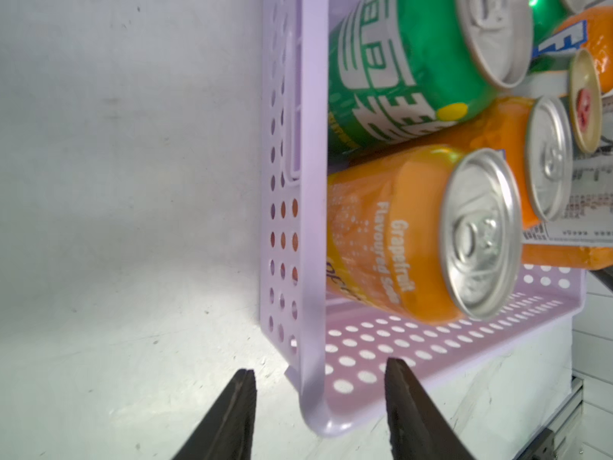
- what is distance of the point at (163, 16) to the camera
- ~13.6 centimetres
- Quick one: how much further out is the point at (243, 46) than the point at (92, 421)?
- ~3.6 centimetres
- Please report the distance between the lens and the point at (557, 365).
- ~47.0 centimetres
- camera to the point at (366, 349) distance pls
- ~15.0 centimetres
